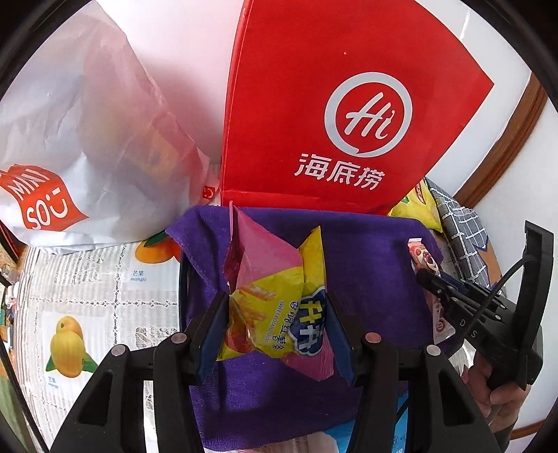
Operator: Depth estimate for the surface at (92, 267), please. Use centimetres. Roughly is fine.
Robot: 17
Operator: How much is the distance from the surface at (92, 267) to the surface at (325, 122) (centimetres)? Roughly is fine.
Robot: 26
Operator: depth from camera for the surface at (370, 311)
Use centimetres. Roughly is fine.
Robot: 22
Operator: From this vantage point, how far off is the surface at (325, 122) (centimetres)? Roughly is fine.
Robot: 15
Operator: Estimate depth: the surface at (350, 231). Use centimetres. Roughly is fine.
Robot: 26
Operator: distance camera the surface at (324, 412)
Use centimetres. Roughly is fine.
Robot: 13
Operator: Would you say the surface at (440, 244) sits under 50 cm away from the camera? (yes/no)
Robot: Yes.
